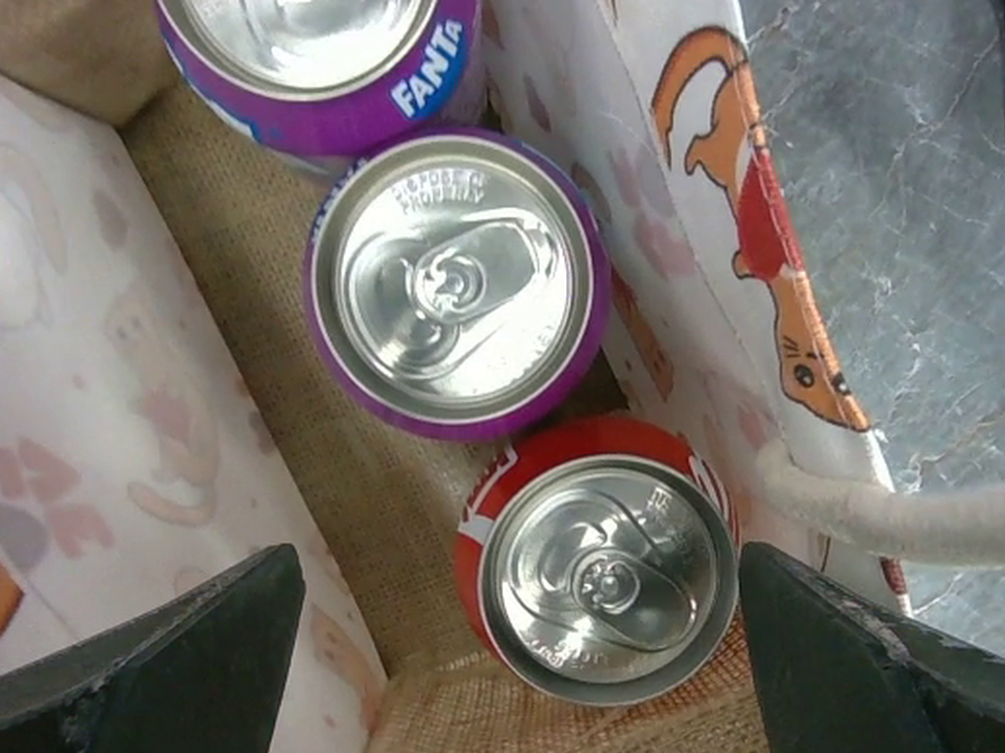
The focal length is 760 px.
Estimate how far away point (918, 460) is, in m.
0.27
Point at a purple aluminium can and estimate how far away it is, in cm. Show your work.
Location: (458, 270)
Edges: (393, 146), (521, 427)
Apparent size = √((521 − 393)² + (427 − 146)²) = 309 px
Real size ≈ 5.9 cm
Depth = focal length × real size ÷ apparent size = 760 × 5.9 ÷ 309 = 14.5 cm
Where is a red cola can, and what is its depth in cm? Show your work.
Location: (596, 534)
Edges: (597, 418), (597, 705)
Apparent size = 705 − 418 = 287 px
Real size ≈ 5.9 cm
Depth = focal length × real size ÷ apparent size = 760 × 5.9 ÷ 287 = 15.6 cm
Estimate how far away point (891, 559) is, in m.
0.12
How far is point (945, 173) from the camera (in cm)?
25.5
